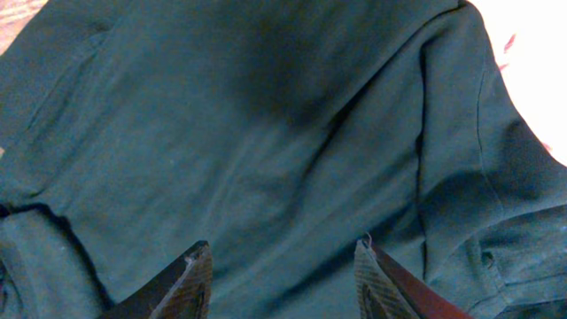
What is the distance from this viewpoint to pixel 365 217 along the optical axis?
25.1 centimetres

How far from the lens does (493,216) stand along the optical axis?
0.788 feet

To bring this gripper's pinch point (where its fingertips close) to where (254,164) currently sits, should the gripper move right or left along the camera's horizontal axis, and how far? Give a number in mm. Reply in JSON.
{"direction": "left", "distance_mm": 22}

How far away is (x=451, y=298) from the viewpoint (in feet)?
0.836

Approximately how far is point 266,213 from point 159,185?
93 millimetres

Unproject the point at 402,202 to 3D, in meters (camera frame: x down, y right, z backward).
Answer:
(0.039, 0.107, -0.252)

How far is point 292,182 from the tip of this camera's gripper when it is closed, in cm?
15.5

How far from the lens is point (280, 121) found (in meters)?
0.248

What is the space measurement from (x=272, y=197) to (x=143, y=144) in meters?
0.118

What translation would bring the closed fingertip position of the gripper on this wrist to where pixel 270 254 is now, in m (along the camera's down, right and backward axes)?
(0.048, -0.009, -0.153)

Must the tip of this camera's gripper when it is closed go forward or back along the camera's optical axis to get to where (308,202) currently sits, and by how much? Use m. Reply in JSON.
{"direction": "forward", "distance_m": 0.155}

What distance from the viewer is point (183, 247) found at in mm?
245

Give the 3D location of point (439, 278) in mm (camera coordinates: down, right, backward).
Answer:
(108, 142, -255)

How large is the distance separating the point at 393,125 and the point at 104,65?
253 millimetres

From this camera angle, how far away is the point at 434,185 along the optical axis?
25.1cm

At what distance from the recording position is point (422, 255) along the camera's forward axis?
0.254 m

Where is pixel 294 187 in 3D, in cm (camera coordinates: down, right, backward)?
(2.5, 1.2, -24.9)

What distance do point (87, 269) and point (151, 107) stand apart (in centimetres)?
14.7

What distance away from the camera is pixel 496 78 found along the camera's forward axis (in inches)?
9.75

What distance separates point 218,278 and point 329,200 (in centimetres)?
11.6

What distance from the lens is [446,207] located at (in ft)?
0.810

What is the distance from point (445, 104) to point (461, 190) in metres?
0.076
